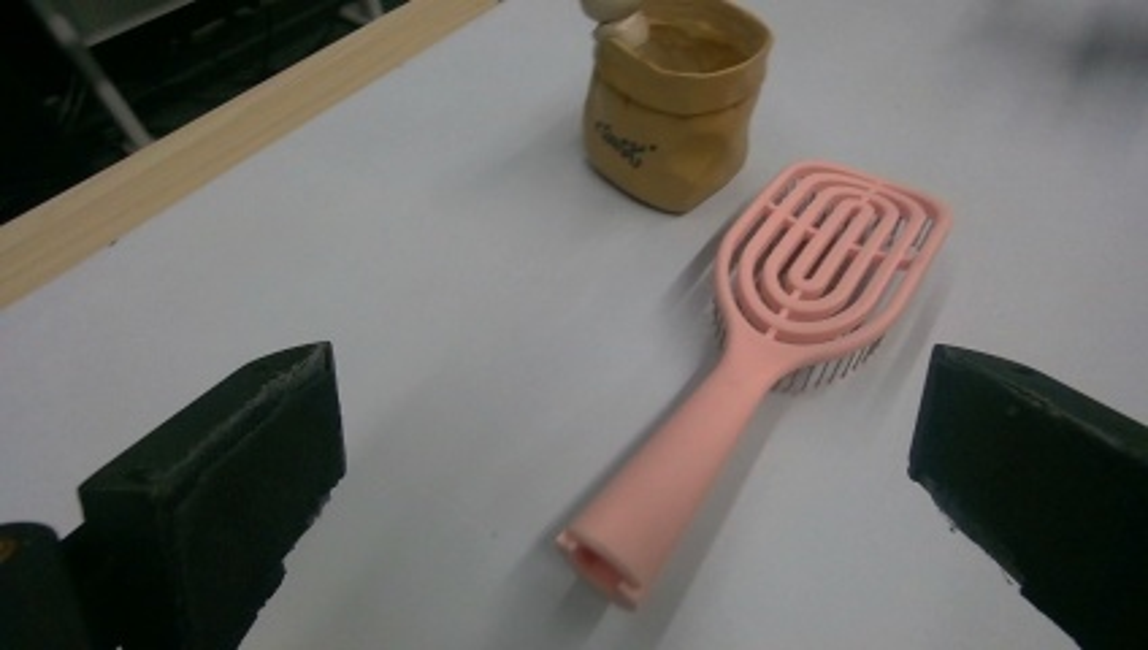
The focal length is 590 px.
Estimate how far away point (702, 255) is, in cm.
28.2
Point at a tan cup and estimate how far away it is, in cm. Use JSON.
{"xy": [675, 88], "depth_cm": 24.1}
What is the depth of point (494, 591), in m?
0.20
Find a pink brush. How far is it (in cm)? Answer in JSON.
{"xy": [827, 250], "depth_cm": 24.4}
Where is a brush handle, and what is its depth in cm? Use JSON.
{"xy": [618, 537], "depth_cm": 16.8}
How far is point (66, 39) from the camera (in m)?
1.19
